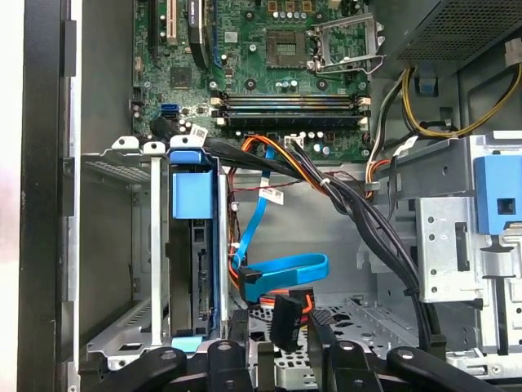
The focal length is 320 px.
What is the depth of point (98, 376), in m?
0.166
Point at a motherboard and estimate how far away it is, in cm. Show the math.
Location: (223, 65)
Opposite edges: (134, 81), (368, 81)
Size in pixels = 368 - 134 = 234 px
True size ~ 24.3 cm
Depth = focal length * true size / size in pixels = 320 * 24.3 / 234 = 33.2 cm
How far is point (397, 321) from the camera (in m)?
0.272
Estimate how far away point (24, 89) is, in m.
0.167
